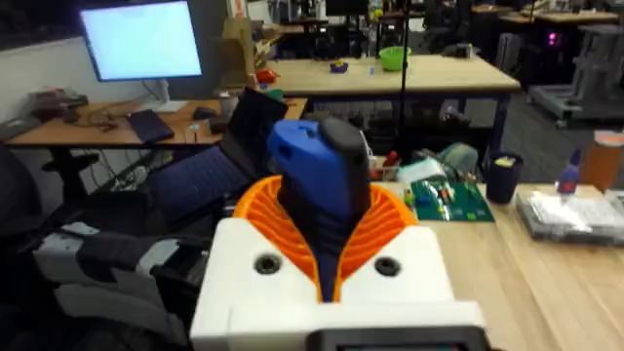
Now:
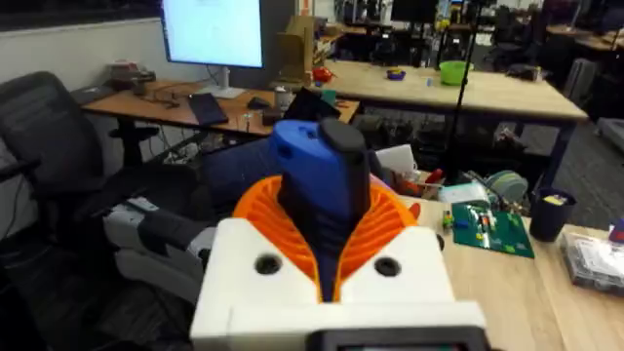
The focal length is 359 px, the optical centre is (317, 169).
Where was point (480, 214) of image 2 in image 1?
[438, 189]
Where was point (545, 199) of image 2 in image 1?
[496, 162]
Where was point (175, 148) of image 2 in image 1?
[122, 174]
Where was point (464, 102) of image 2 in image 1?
[408, 86]
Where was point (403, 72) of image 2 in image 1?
[345, 64]
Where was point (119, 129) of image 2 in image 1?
[53, 161]
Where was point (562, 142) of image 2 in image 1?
[501, 113]
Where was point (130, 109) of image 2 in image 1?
[62, 138]
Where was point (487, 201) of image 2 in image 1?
[444, 174]
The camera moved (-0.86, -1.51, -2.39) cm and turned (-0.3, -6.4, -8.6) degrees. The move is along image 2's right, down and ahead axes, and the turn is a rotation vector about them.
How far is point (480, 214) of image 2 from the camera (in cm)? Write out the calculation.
Match in image 1: (438, 189)
Lens distortion: small
With the camera's turn undone = (438, 189) rotated by (0.3, 6.4, 8.6) degrees = (480, 210)
Disparity in y = 210 - 214 = -4 px, too small to triangulate
Depth by eye: about 90.5 cm
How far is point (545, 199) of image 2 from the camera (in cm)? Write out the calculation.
Match in image 1: (496, 162)
Lens distortion: small
With the camera's turn undone = (496, 162) rotated by (0.3, 6.4, 8.6) degrees = (548, 191)
Disparity in y = 191 - 199 = -8 px, too small to triangulate
Depth by eye: about 80.9 cm
